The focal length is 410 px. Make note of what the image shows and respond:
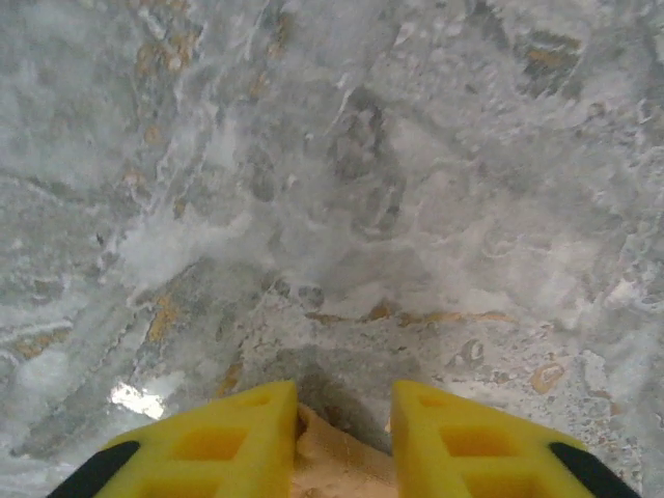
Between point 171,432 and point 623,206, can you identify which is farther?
point 623,206

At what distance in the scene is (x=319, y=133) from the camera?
81mm

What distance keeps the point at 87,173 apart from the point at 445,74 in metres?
0.074

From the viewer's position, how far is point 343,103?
0.080 metres

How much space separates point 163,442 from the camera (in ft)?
0.211

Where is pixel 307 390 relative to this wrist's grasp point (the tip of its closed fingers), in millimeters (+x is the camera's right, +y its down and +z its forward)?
(-8, -2, 3)

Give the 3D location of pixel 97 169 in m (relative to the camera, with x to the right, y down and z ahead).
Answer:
(-0.048, -0.016, 0.080)

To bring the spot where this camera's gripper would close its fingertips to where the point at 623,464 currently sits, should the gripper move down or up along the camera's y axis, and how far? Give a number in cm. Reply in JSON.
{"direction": "down", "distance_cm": 2.3}

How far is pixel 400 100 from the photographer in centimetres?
8.1

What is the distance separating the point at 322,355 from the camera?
9.4 cm

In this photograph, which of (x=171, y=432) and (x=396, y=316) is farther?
(x=396, y=316)

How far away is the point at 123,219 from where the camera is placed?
8.3 cm

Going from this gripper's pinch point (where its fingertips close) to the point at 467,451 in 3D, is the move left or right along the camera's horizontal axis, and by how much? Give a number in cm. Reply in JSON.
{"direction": "right", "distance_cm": 2.2}

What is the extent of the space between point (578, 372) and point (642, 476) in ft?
0.132

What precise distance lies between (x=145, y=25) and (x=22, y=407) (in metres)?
0.088

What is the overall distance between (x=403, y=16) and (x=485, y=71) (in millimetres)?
19

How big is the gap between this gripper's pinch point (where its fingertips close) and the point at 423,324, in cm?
2.6

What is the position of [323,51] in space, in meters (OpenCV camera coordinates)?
(-0.003, -0.038, 0.078)

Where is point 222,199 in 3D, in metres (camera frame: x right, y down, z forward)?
(-0.023, -0.010, 0.083)

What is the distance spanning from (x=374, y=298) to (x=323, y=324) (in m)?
0.013

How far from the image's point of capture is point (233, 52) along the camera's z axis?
0.251 ft

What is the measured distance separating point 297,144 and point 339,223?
18 mm

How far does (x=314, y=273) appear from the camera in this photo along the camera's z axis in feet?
0.291

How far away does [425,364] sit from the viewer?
96 mm
